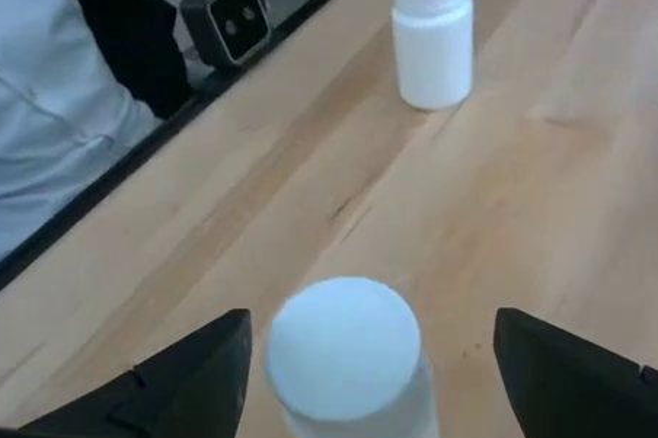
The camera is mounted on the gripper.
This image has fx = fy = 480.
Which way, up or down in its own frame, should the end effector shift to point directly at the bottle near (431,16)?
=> up
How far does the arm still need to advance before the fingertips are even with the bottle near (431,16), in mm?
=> 156 millimetres
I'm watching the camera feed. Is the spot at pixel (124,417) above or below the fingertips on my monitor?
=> below
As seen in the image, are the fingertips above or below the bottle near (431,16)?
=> below
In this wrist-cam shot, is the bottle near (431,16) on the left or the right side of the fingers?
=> right
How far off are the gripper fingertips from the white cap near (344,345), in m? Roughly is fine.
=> 0.01 metres
